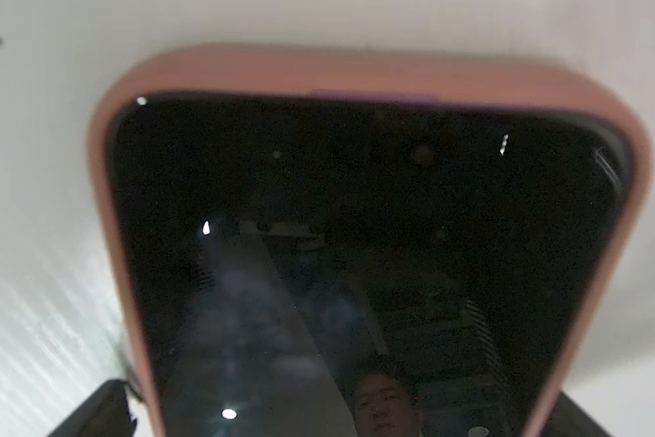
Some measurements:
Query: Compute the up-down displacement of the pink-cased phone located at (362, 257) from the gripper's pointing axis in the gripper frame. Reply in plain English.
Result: 0.044 m up.
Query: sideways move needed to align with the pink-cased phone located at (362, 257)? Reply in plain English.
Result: That's 0.006 m to the right.
